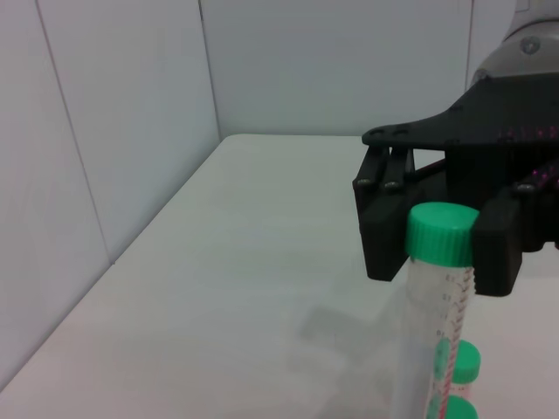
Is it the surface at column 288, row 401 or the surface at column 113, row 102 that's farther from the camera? the surface at column 113, row 102
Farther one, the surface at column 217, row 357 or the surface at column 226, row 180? the surface at column 226, row 180
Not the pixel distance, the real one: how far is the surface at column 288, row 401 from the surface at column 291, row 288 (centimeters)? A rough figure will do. 14cm
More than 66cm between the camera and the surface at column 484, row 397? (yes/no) no
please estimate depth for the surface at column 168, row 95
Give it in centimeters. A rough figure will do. 69cm
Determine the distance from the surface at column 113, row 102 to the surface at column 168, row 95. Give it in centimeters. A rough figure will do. 14cm
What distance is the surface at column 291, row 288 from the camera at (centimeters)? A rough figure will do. 51cm
